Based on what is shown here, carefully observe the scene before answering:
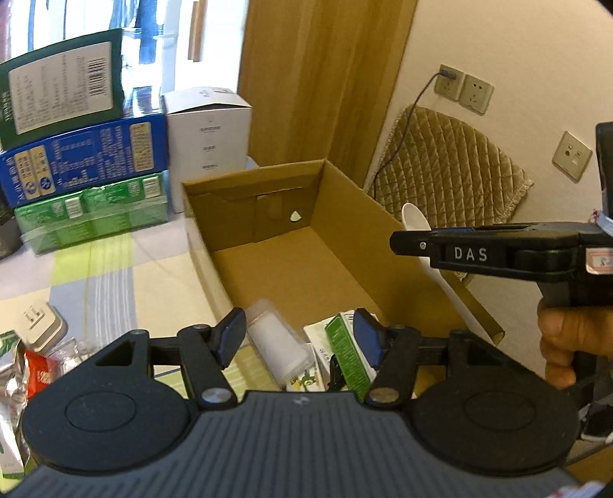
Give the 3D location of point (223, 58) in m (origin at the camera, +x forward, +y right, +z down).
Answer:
(0.559, -0.186, -0.443)

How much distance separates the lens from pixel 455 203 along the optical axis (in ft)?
2.089

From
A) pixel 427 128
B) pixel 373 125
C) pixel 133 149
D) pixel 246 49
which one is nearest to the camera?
pixel 133 149

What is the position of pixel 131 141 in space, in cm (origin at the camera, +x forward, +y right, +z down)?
(32.3, -23.3, -14.1)

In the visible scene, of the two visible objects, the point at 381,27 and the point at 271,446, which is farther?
the point at 381,27

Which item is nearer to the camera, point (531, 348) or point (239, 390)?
point (239, 390)

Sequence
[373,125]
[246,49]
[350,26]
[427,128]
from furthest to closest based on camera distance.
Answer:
1. [373,125]
2. [427,128]
3. [350,26]
4. [246,49]

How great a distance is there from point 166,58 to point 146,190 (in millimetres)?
1160

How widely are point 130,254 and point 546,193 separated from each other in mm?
842

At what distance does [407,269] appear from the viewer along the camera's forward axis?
1.061 feet

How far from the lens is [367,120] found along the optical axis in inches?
31.52

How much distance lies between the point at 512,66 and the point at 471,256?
674mm

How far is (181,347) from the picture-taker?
0.271ft

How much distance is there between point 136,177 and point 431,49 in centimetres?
79.1

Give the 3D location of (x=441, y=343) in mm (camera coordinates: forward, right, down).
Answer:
(89, 49, 35)

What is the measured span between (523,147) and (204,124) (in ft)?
2.217

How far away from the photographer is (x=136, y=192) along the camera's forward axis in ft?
1.213

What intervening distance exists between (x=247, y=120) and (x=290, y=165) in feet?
0.388

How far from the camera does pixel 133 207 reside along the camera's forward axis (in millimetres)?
377

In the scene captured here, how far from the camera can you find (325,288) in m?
0.398

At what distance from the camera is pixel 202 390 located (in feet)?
0.200

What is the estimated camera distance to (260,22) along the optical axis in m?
0.451
